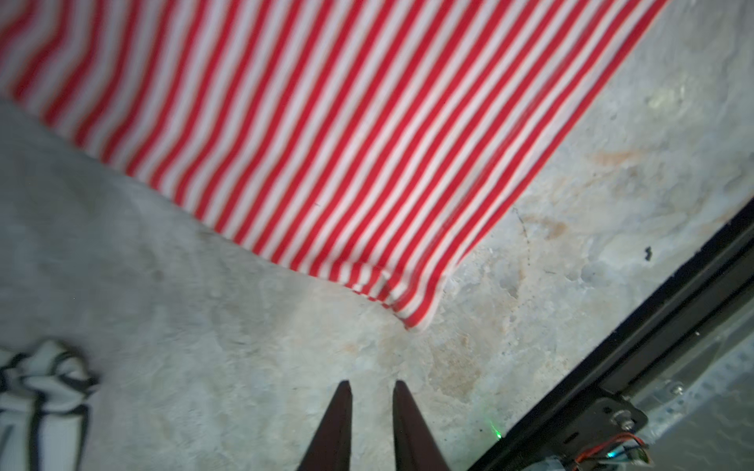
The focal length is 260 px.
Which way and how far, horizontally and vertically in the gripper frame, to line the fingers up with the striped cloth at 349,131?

1.0 cm to the left, then 7.5 cm up

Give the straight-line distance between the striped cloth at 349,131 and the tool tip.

9.7 cm

